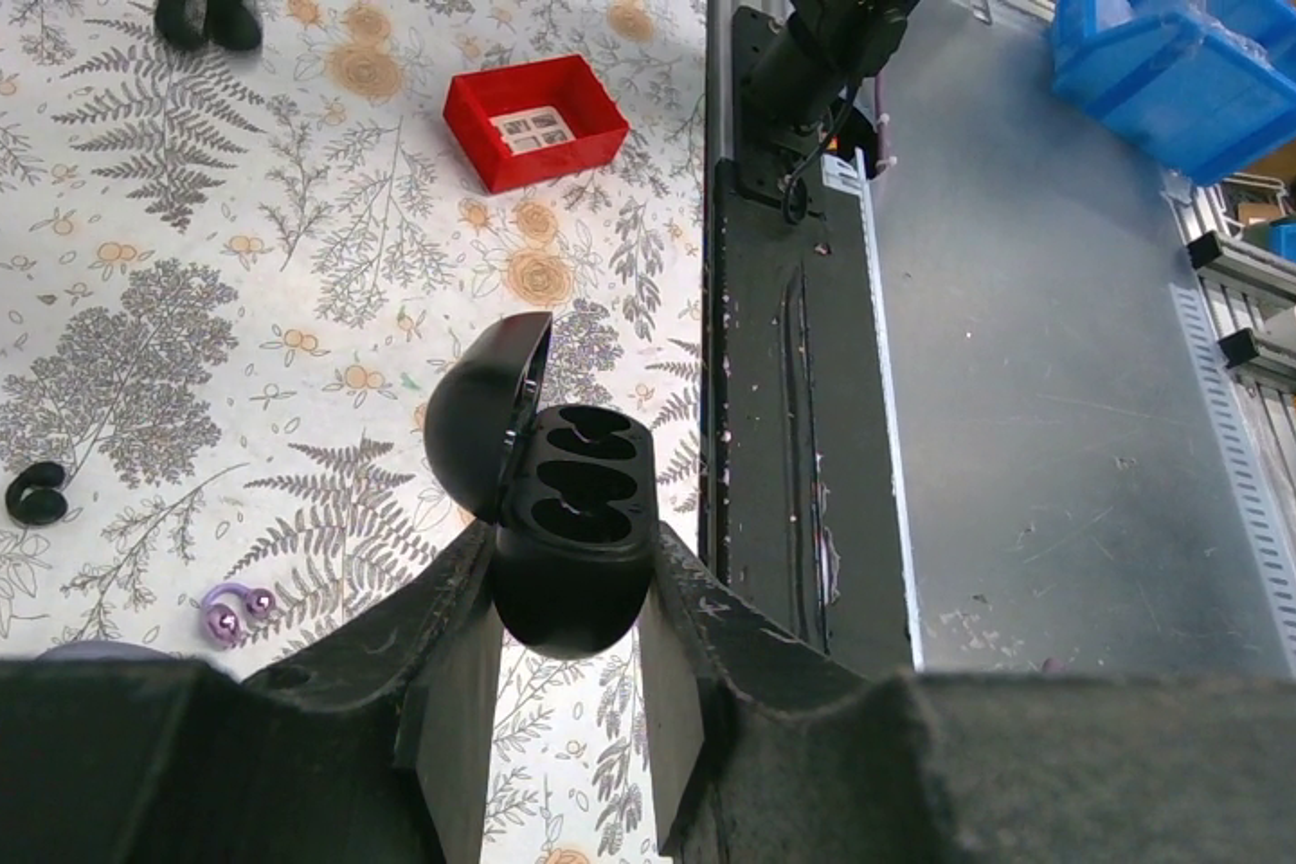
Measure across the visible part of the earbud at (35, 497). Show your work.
Physical span ~ 2.6 cm
Edge pixels: (33, 465), (37, 526)
Apparent span = sqrt((37 - 33)**2 + (526 - 465)**2) = 61 px
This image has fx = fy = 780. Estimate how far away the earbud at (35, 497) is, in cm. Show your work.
Distance from the camera = focal length * physical span / apparent span = 780 * 2.6 / 61 = 33.2 cm
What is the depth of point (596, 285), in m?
0.474
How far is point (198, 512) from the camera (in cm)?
34.5
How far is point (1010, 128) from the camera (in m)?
0.711
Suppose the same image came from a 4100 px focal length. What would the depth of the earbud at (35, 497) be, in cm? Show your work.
Distance from the camera = focal length * physical span / apparent span = 4100 * 2.6 / 61 = 174.8 cm
